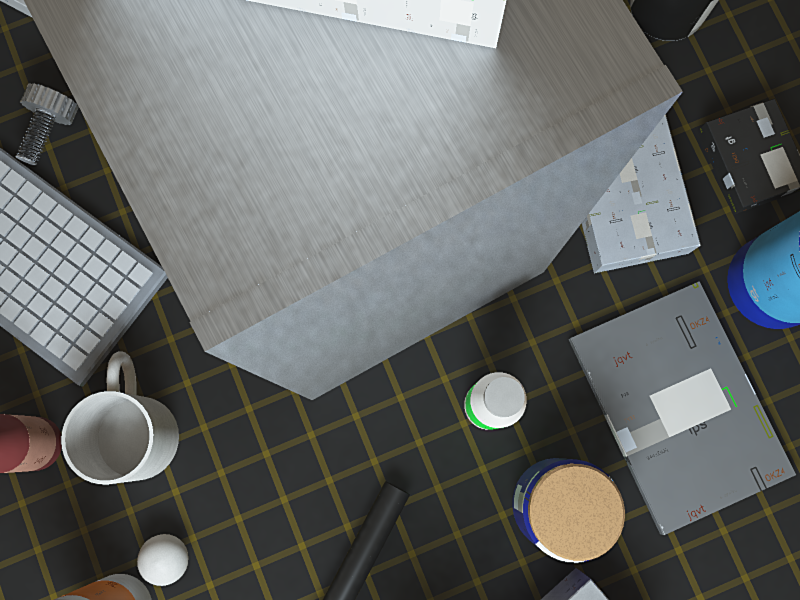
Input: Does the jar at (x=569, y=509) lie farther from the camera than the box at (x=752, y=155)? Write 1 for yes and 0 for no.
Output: 0
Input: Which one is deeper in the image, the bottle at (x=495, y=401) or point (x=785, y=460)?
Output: Point (x=785, y=460), I'd say.
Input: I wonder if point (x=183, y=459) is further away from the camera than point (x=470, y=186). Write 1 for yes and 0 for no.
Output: 1
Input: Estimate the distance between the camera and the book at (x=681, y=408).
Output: 80.2 centimetres, roughly.
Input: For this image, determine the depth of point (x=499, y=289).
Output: About 77.5 centimetres from the camera.
